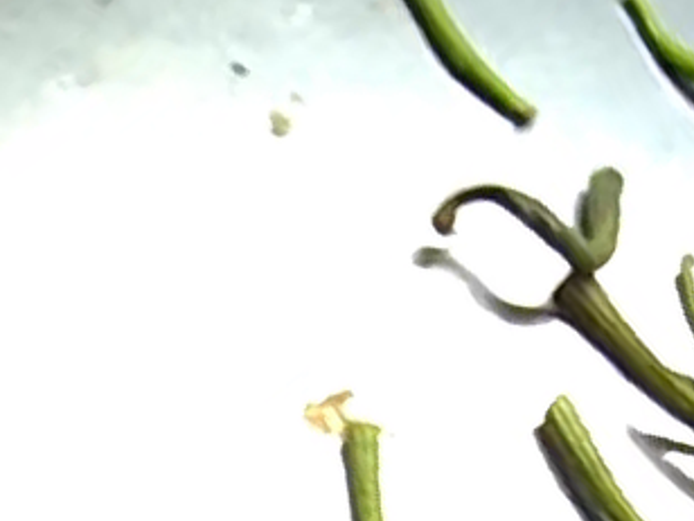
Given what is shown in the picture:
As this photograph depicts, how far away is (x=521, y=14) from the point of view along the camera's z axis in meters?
0.405

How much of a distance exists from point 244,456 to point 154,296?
5.0 cm

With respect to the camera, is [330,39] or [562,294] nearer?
[562,294]

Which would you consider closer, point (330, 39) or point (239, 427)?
point (239, 427)

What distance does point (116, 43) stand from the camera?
37.3cm

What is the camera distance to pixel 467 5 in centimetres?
40.4

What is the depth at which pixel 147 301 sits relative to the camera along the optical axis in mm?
337

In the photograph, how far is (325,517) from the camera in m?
0.311

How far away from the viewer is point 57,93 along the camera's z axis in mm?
362

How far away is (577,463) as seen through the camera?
32.8cm

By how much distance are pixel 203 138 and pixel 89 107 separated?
32 mm

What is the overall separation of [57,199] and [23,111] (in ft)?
0.092

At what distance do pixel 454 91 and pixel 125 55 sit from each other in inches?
3.72

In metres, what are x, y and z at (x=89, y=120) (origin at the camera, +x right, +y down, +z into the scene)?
(-0.070, -0.038, 0.360)

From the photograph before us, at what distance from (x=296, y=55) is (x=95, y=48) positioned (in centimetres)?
5.7

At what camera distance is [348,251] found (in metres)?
0.364

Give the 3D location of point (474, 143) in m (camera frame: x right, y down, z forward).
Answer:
(0.036, -0.033, 0.387)

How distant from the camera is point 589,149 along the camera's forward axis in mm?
383

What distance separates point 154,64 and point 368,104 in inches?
2.41

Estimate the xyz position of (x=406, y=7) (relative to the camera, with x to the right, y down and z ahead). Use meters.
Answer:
(0.017, -0.073, 0.400)
